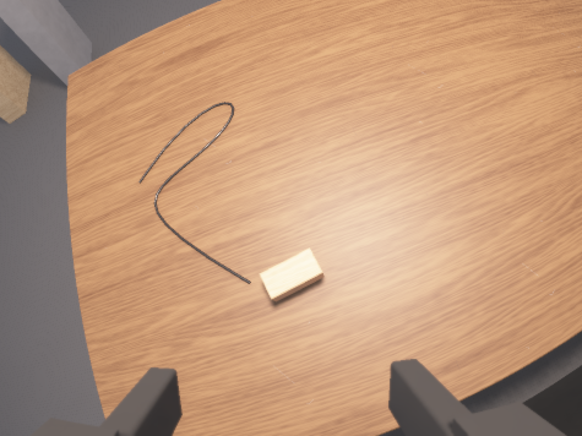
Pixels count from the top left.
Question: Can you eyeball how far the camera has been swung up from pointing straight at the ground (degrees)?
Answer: 21

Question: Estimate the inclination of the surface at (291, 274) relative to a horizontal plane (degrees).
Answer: 0

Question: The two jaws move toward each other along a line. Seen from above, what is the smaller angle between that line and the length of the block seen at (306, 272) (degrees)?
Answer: 24

